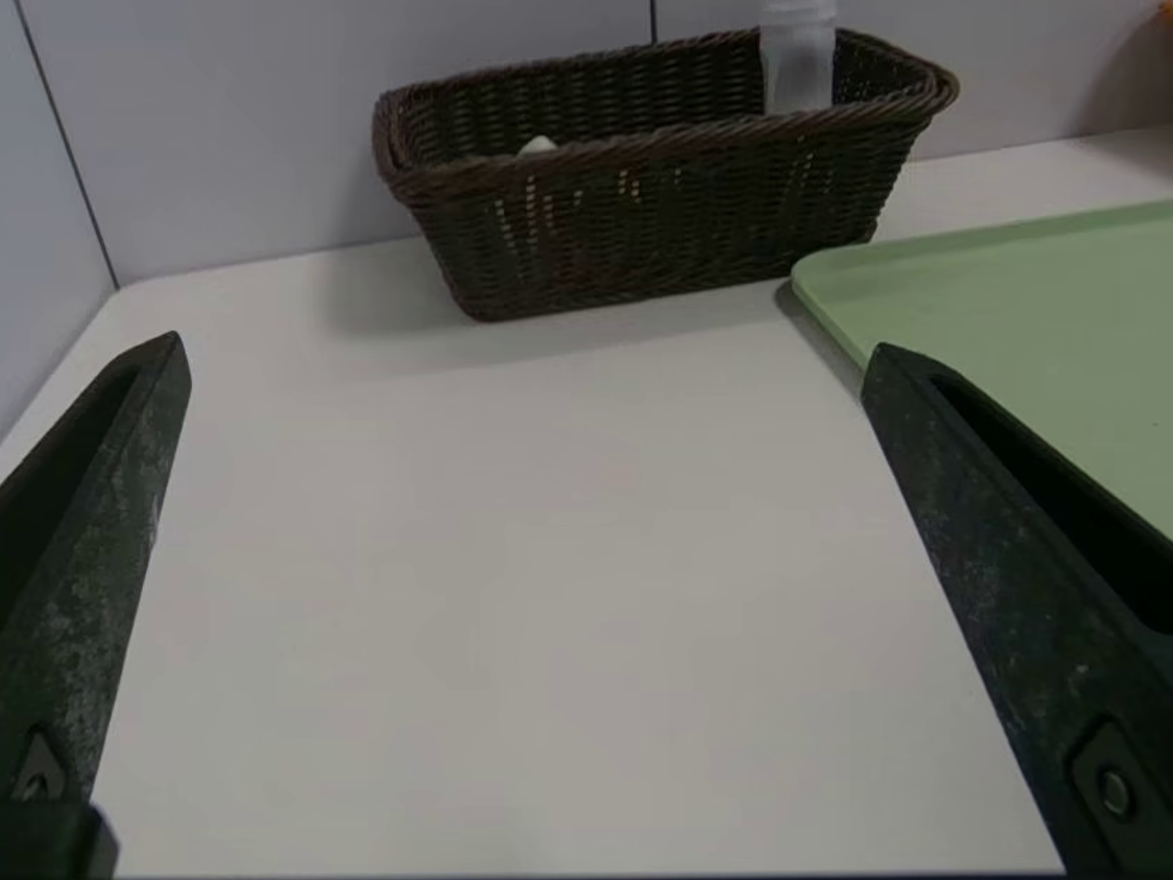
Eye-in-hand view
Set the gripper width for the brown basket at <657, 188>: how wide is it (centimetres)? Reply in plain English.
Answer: The real width of the brown basket at <657, 188> is roughly 26cm.
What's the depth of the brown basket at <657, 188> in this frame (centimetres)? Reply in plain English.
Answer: The distance between the lens and the brown basket at <657, 188> is 45cm.
